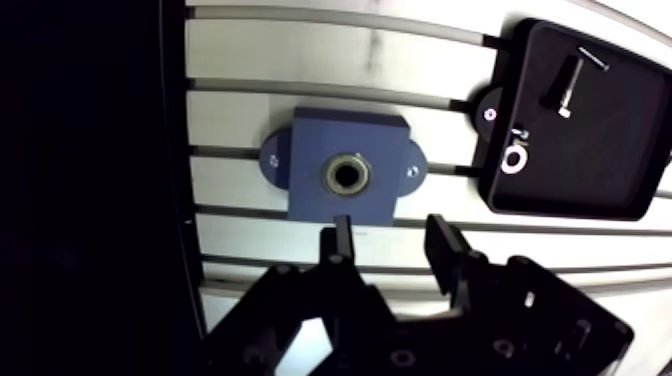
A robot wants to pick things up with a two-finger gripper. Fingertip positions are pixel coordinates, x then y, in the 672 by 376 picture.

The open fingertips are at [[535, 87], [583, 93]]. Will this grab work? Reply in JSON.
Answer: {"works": true}

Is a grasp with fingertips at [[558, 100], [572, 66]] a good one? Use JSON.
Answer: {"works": false, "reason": "too_narrow"}

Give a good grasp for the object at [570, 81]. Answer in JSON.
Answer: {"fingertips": [[553, 74], [576, 93]]}

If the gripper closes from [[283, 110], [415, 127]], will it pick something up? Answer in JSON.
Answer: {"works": true}

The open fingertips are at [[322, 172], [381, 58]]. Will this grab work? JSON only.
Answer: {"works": false, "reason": "finger_hits_object"}

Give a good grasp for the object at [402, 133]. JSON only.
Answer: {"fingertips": [[280, 158], [407, 168]]}

